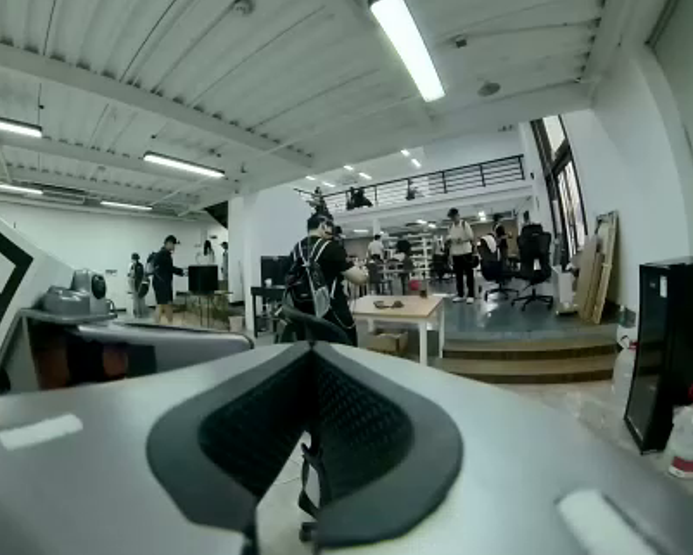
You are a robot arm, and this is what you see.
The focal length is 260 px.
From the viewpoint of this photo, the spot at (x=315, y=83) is 194.6 cm away.
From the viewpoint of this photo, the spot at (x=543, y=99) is 216.5 cm away.
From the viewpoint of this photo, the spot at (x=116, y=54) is 104.8 cm away.
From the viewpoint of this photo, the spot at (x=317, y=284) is 176.7 cm away.
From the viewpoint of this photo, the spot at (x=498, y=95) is 228.5 cm away.
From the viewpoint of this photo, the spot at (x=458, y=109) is 258.8 cm away.
